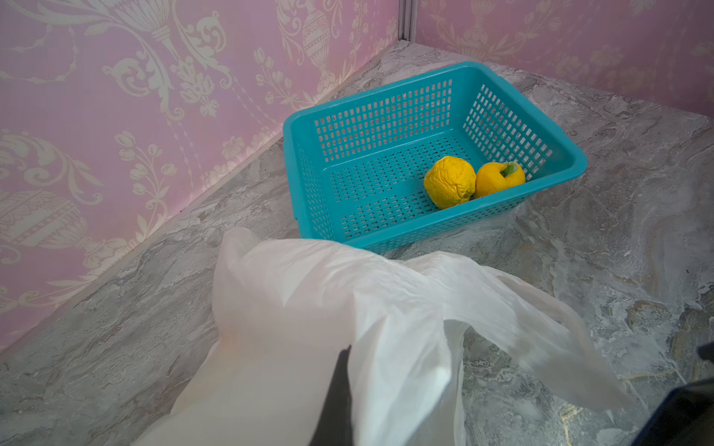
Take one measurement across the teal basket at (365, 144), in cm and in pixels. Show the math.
True size ~ 35.8 cm
Opposite edges: (291, 196), (549, 119)
Size in pixels = sqrt((549 - 291)**2 + (196 - 119)**2) = 269 px
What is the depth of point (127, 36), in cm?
33.6
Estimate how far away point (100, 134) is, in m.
0.361
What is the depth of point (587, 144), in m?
0.441
